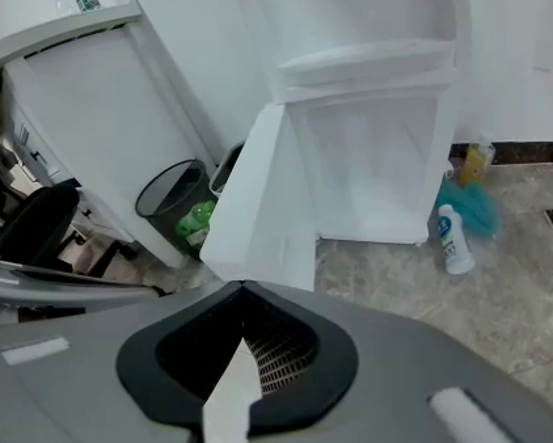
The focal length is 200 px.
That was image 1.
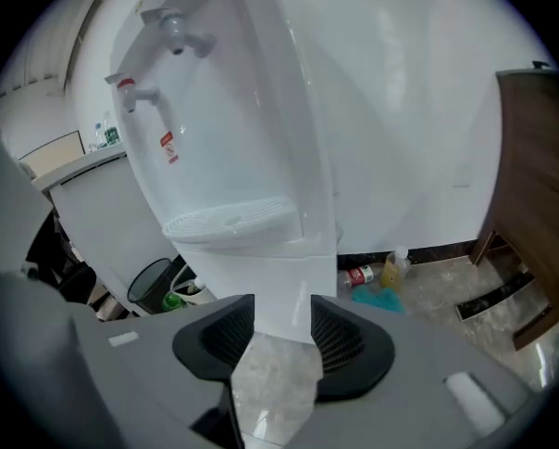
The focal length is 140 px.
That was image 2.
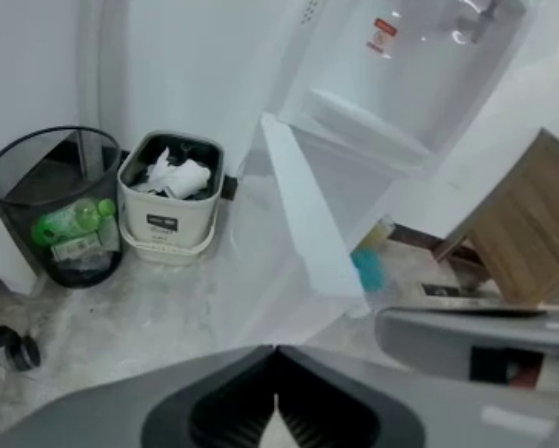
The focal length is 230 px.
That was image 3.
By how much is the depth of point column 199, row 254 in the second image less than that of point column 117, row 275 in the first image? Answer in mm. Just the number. 451
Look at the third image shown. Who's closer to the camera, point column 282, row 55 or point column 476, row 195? point column 282, row 55
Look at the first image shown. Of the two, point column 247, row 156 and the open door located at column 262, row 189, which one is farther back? point column 247, row 156
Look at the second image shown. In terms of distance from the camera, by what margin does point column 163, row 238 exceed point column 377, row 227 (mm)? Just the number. 191
